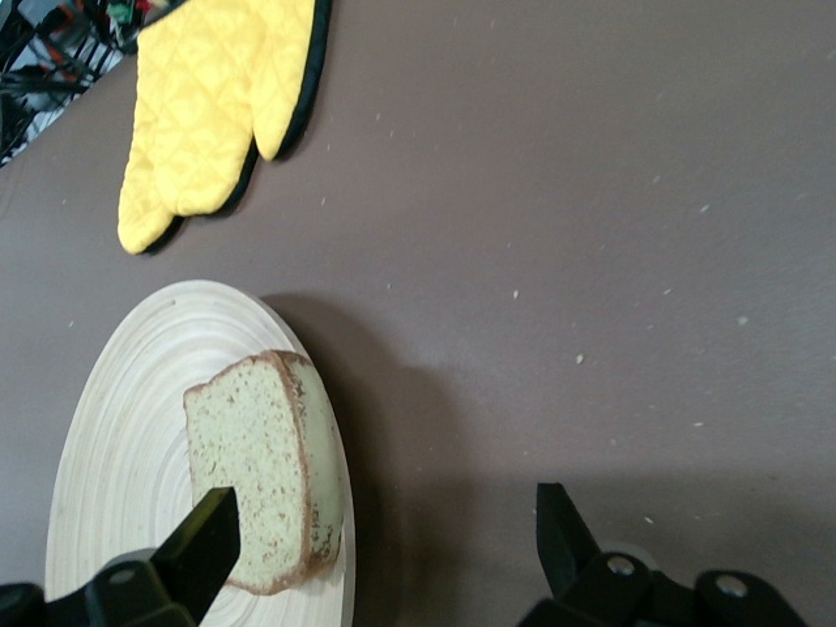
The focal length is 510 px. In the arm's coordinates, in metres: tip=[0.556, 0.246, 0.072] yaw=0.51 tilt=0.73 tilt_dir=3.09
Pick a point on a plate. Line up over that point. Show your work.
Plate: pixel (123, 486)
Where the gripper would land: (499, 483)
Error right in the picture ≈ -0.292 m
Error up in the picture ≈ -0.011 m
Picture right, in the arm's axes = (cos(yaw), sin(yaw)) = (cos(0.51), sin(0.51)) = (0.873, 0.488)
Picture up, in the arm's axes = (-sin(yaw), cos(yaw)) = (-0.488, 0.873)
Move = error right * picture right + error up * picture up = -0.292 * (0.873, 0.488) + (-0.011) * (-0.488, 0.873) = (-0.250, -0.152) m
New position = tip + move = (0.556, 0.246) + (-0.250, -0.152) = (0.306, 0.094) m
Distance to move = sqrt((-0.250)^2 + (-0.152)^2) = 0.293 m
Lined up before the move (within 0.02 m)? 0.293 >= 0.02, so no
